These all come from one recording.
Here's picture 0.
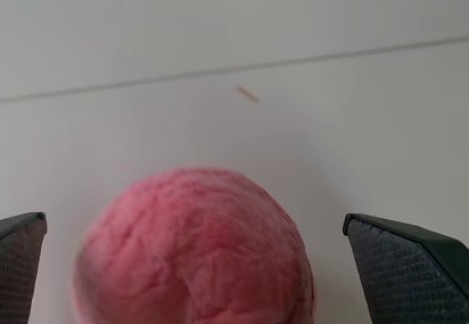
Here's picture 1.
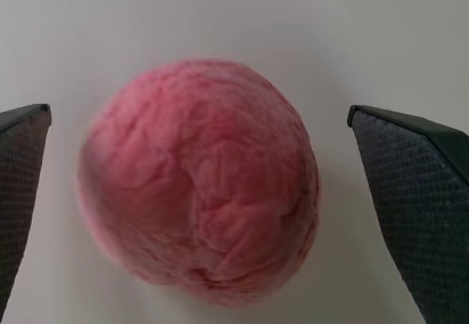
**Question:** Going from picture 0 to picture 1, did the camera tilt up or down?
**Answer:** Down.

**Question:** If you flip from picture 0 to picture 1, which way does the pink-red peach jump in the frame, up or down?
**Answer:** Up.

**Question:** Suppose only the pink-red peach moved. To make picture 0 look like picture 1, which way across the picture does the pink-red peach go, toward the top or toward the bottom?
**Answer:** Toward the top.

